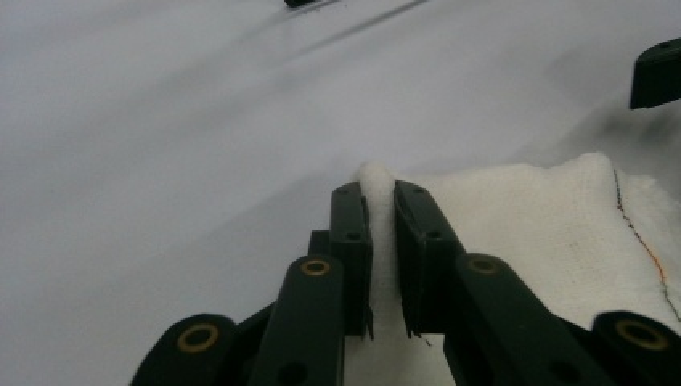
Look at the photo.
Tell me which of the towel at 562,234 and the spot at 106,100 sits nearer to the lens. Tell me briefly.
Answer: The towel at 562,234 is the nearer one.
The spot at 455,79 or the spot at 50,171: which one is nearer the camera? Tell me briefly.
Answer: The closer one is the spot at 50,171.
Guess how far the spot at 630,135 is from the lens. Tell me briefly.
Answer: The depth is 165 millimetres.
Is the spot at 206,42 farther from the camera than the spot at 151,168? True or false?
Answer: True.
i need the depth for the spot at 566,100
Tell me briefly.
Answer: 167 millimetres, roughly.
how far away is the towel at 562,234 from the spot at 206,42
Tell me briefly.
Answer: Best guess: 145 millimetres.
